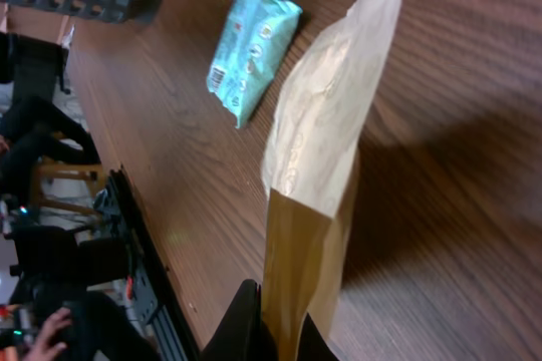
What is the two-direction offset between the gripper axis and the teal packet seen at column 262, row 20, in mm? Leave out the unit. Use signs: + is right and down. (-13, -79)
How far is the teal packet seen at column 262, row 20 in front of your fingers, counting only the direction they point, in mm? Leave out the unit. 230
